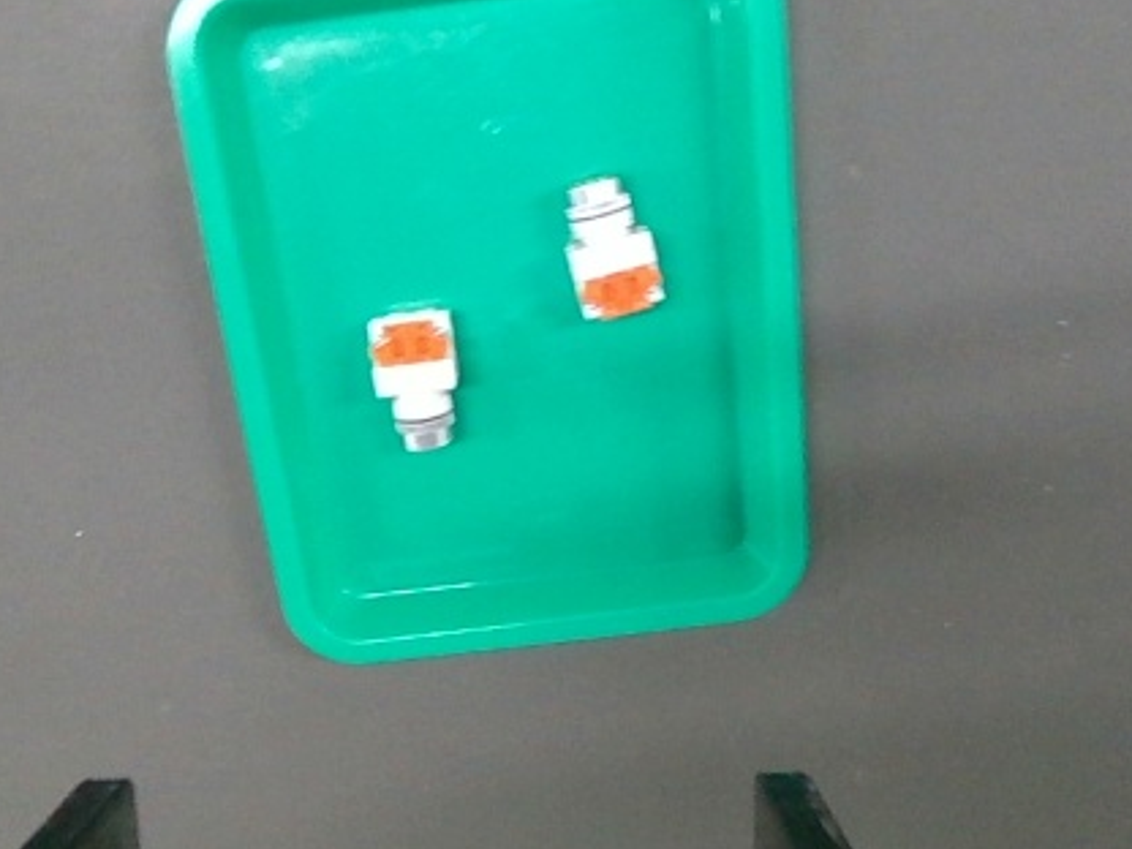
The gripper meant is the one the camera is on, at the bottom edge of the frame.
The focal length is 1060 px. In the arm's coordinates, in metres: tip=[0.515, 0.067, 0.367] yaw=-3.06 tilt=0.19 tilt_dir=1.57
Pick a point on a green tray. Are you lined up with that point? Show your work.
Green tray: at (395, 107)
Spot straight below the gripper: (506, 367)
Error right in the image ≈ -0.048 m
Error up in the image ≈ 0.123 m
Image right, in the arm's axes = (cos(yaw), sin(yaw)) = (cos(-3.06), sin(-3.06)) = (-0.997, -0.082)
Image up, in the arm's axes = (-sin(yaw), cos(yaw)) = (0.082, -0.997)
Move = error right × image right + error up × image up = -0.048 × (-0.997, -0.082) + 0.123 × (0.082, -0.997) = (0.058, -0.119) m
New position = tip + move = (0.515, 0.067) + (0.058, -0.119) = (0.573, -0.052) m
Length of the move = √(0.058² + (-0.119)²) = 0.132 m
Lined up (within 0.02 m)? 0.132 ≥ 0.02, so no
